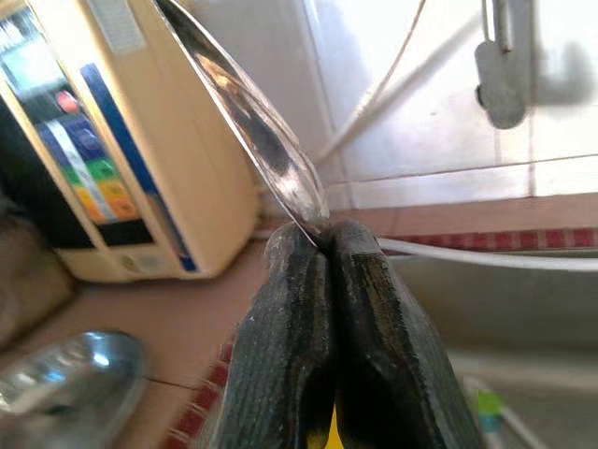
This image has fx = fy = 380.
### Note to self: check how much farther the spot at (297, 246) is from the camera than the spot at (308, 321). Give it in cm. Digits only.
2.0

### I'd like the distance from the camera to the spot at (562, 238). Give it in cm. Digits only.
31.4

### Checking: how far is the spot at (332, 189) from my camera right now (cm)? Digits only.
45.6

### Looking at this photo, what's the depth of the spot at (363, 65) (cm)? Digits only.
37.5

